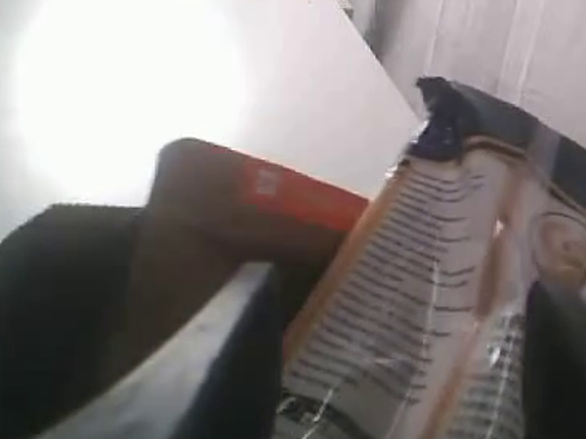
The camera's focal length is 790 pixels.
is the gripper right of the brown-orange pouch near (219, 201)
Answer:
Yes
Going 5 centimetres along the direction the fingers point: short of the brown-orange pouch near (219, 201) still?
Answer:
Yes
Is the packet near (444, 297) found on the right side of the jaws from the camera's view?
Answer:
Yes
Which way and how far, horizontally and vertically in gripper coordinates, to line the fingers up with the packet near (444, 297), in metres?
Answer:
Right by 0.013 metres; down by 0.061 metres
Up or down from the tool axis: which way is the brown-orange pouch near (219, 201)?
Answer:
Down
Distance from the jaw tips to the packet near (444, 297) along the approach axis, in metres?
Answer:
0.102 metres
